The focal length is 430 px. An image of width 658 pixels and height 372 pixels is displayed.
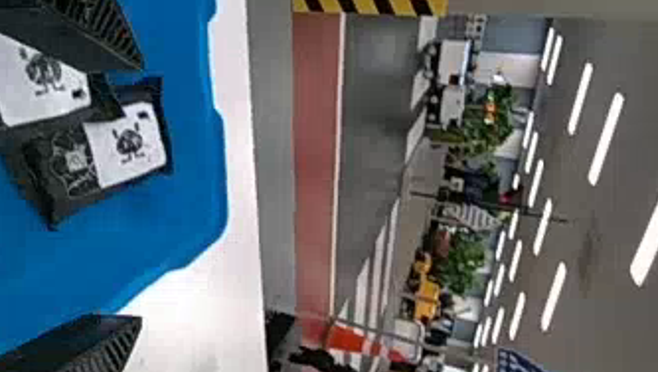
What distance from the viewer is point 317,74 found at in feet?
9.955

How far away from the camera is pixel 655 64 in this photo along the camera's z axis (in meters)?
4.943

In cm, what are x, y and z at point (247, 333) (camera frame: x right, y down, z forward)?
(-13.5, 24.5, 69.8)

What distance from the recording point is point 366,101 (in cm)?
427.4

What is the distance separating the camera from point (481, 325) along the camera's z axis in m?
12.801

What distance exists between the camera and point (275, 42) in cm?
226.2

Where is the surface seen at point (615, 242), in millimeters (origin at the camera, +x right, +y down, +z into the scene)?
(3277, 651, 5104)

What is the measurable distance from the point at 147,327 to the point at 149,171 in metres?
0.197

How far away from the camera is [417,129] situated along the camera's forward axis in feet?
27.632

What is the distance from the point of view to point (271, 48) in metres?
2.226

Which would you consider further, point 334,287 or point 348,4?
point 334,287

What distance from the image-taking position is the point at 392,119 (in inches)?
222.53

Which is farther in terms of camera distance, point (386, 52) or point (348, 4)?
point (386, 52)

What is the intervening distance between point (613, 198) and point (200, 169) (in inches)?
245.29

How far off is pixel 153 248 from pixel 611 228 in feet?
20.003

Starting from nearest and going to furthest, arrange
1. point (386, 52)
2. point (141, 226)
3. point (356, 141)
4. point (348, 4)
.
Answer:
1. point (141, 226)
2. point (348, 4)
3. point (356, 141)
4. point (386, 52)

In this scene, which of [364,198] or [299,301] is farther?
[364,198]

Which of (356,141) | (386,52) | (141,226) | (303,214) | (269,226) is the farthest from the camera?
(386,52)

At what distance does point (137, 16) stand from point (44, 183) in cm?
15.7

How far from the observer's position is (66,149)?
288 millimetres

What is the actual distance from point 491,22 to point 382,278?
9.410 m

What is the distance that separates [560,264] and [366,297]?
12.092 ft

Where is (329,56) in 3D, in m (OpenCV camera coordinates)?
(-0.007, -0.957, 3.186)
